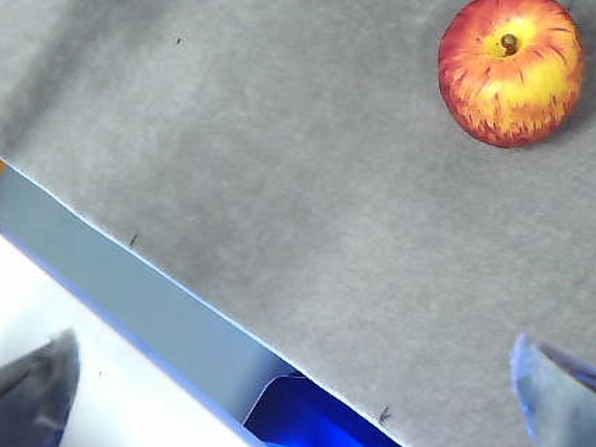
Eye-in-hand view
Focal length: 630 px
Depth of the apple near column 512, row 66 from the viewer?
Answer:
Depth: 29.7 centimetres.
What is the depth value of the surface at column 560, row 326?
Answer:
About 31.5 centimetres from the camera.
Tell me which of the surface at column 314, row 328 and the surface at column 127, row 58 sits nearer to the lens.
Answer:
The surface at column 314, row 328 sits closer.
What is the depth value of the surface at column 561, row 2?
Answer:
It's about 36.5 centimetres away.
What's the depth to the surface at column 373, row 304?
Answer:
Estimated at 36.1 centimetres.
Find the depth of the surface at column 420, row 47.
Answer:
I'd estimate 39.5 centimetres.
